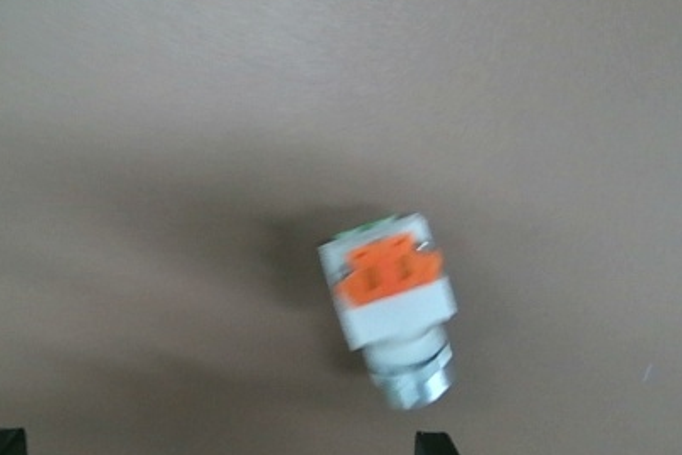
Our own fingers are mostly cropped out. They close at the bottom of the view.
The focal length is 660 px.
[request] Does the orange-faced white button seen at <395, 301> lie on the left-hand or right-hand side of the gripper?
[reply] That's right.
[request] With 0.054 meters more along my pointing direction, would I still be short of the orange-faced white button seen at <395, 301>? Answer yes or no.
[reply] Yes.
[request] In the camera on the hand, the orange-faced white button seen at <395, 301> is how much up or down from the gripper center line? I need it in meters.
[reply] Estimate: 0.019 meters up.
